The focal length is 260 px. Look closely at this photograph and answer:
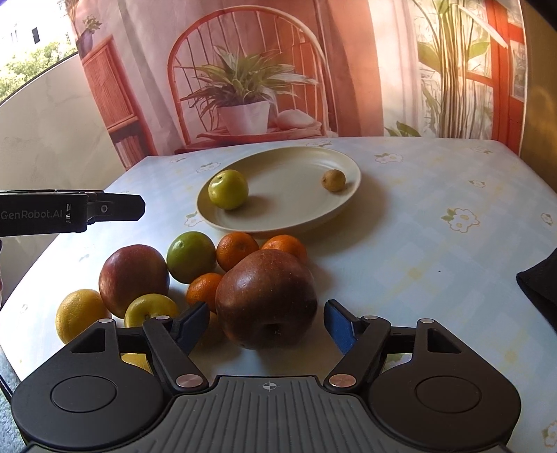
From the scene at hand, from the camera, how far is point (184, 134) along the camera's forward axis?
67.0cm

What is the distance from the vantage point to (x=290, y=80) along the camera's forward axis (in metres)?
0.486

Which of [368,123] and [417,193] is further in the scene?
[368,123]

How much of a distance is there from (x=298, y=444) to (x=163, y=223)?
0.337 m

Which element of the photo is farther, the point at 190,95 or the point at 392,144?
the point at 190,95

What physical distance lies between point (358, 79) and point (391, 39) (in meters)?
0.125

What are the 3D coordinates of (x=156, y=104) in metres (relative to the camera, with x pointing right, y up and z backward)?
(-0.310, 0.391, -0.609)

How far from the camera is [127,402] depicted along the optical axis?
0.148 feet

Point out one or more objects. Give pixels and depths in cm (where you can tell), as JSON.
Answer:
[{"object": "big dark red apple", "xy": [266, 298], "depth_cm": 12.3}, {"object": "green apple", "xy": [228, 189], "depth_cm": 28.6}, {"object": "cream plate", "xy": [289, 195], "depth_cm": 30.5}, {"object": "small brown fruit", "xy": [333, 180], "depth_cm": 27.8}, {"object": "green fruit", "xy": [190, 256], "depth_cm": 21.0}, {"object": "black dotted glove", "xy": [540, 289]}]

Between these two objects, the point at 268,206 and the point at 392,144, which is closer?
the point at 268,206

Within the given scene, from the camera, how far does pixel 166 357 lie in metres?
0.066

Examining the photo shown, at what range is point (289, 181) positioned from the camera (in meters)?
0.330

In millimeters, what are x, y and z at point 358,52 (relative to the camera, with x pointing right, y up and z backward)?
(187, 394, -405)

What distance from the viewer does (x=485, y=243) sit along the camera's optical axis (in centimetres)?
18.4

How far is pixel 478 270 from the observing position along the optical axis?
0.547 feet

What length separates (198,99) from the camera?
22.71 inches

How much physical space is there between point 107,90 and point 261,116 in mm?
515

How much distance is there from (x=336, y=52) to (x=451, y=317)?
0.522m
